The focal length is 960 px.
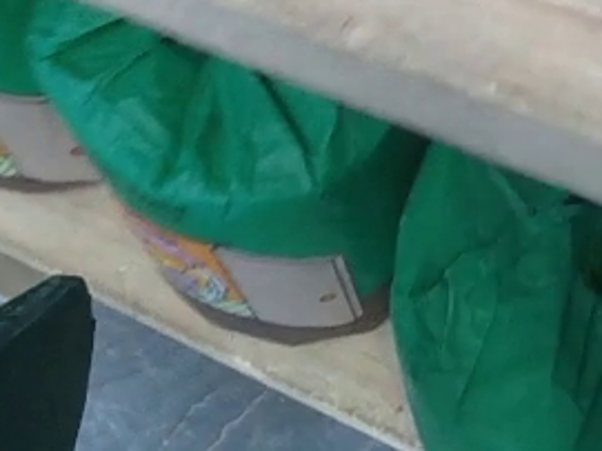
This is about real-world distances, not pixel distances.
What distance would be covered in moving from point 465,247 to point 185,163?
67 mm

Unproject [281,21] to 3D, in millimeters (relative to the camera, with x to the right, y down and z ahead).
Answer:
(-2, -23, 108)

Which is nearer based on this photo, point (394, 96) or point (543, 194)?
point (394, 96)

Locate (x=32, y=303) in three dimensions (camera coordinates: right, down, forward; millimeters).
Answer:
(-35, 10, 130)

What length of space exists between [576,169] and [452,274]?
98 millimetres

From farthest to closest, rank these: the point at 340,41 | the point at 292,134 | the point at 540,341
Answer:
the point at 292,134 > the point at 540,341 > the point at 340,41

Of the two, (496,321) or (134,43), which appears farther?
(134,43)

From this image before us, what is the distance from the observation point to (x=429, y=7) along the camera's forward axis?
105 mm

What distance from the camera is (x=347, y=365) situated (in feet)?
1.026

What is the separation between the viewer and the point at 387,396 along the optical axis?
30.6 cm

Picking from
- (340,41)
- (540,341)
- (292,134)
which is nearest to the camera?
(340,41)

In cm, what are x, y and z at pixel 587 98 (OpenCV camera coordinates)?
(3.0, -1.3, 9.7)

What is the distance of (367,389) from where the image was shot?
308 mm

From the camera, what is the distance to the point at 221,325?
0.318 m

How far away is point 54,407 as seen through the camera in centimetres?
13.4

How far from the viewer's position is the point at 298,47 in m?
0.111

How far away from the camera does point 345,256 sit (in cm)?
25.2

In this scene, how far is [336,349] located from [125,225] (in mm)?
91

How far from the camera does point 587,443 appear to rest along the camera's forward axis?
0.609 feet

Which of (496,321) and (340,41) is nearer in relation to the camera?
(340,41)

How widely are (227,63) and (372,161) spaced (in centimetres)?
4.1

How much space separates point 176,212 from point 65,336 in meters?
0.089
